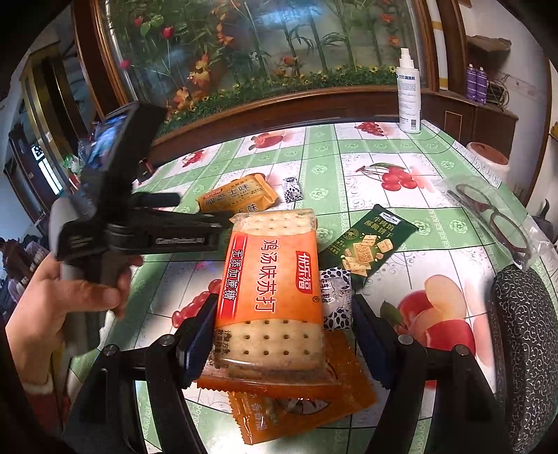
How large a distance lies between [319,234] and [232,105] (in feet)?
3.608

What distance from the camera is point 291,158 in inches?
12.95

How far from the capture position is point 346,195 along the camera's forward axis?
0.234 metres

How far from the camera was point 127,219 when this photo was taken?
0.365 ft

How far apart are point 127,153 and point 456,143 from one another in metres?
0.401

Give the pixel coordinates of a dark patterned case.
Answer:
(523, 331)

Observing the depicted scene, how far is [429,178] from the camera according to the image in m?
0.223

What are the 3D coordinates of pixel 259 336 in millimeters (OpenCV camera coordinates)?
(-11, 44, 91)

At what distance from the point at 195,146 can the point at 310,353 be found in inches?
51.36

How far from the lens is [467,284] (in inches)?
4.95

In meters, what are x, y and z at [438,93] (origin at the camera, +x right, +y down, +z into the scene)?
(0.798, -0.763, 0.690)

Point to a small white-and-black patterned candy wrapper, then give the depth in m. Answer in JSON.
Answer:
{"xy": [336, 300], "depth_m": 0.109}

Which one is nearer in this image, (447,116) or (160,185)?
(160,185)

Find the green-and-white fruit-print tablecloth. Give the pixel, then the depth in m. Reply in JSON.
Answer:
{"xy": [394, 153], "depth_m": 0.278}

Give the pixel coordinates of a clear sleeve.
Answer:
(495,217)

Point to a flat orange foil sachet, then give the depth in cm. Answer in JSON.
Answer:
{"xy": [303, 409], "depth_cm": 9.8}

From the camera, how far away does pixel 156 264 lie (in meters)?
0.227

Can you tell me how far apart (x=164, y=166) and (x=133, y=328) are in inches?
19.04

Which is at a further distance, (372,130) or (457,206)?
(372,130)

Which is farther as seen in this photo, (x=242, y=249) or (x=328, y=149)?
(x=328, y=149)

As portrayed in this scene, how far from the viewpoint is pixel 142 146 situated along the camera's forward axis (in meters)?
0.107

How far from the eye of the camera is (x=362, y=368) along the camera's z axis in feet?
0.363
